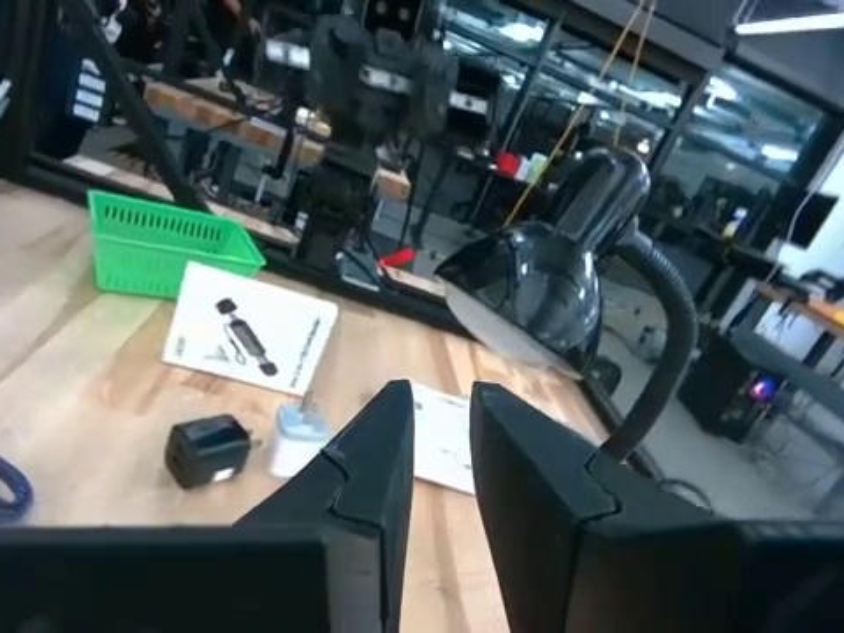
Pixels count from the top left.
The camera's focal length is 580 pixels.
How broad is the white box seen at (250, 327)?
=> Somewhere near 11.4 cm.
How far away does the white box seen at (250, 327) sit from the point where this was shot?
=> Roughly 44.1 cm.
